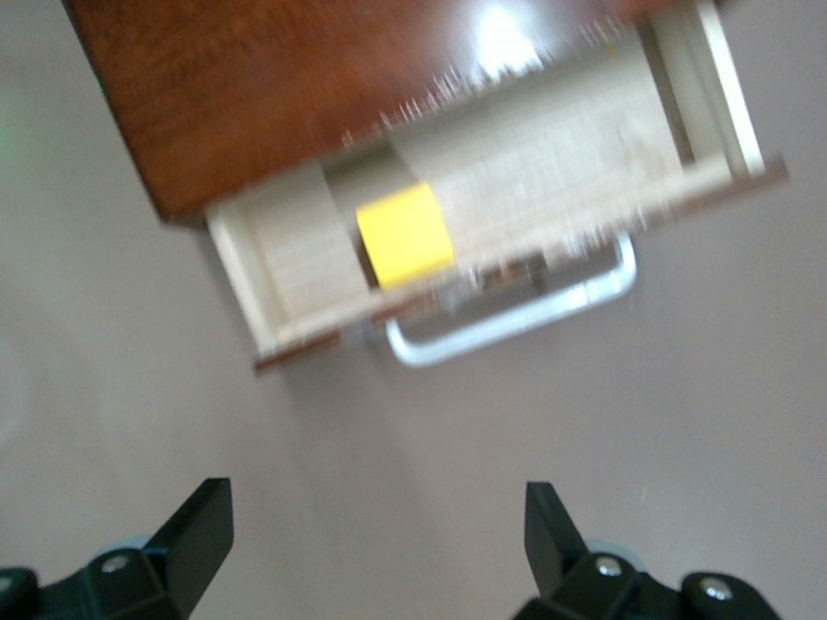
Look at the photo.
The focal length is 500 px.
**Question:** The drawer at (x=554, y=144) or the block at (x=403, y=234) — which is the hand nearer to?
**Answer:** The block is nearer.

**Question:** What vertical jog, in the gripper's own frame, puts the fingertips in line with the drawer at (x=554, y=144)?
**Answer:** The gripper should go 0.153 m up.

